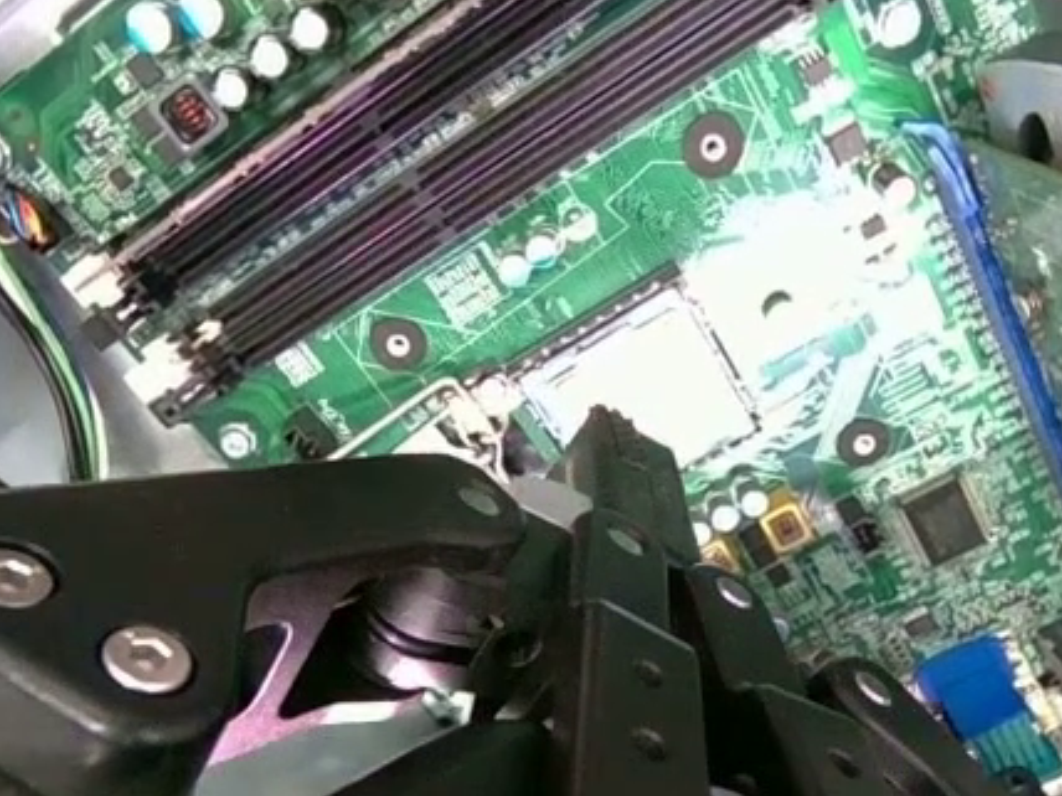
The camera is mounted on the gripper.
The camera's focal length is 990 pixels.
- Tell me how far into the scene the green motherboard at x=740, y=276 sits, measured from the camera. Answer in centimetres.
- 20.2 centimetres
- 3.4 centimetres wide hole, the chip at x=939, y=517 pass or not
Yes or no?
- Yes
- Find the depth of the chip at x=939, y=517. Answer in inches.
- 9.1 inches
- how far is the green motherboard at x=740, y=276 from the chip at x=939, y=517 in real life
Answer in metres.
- 0.077 metres
